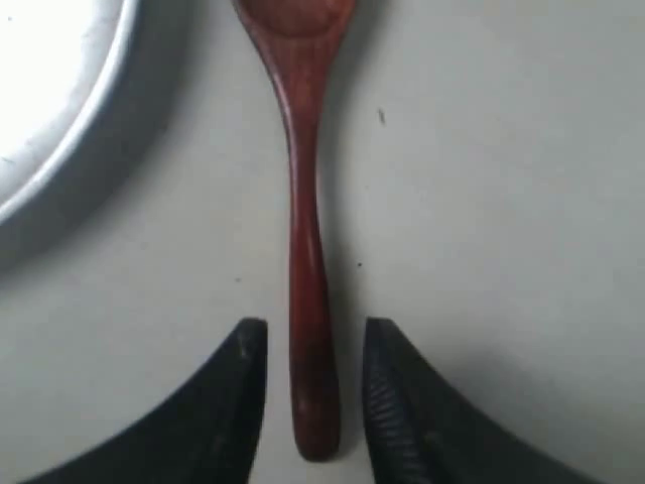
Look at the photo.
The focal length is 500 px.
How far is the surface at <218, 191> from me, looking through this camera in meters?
0.150 m.
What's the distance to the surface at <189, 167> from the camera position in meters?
0.149 m.
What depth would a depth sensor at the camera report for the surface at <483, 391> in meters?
0.161 m.
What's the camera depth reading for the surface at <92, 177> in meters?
0.146 m.
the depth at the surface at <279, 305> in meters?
0.154 m.
